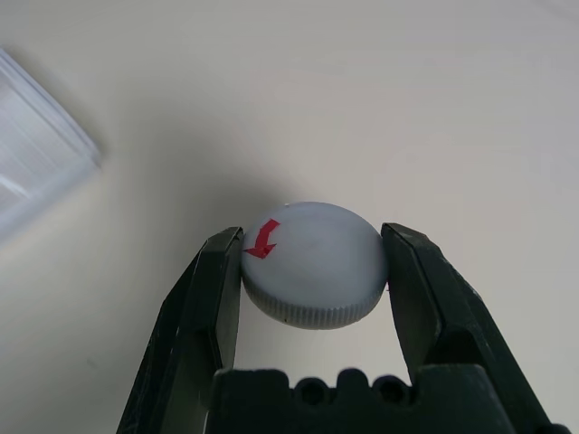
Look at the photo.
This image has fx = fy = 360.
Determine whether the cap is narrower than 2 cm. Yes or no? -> No
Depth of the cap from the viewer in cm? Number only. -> 11.3
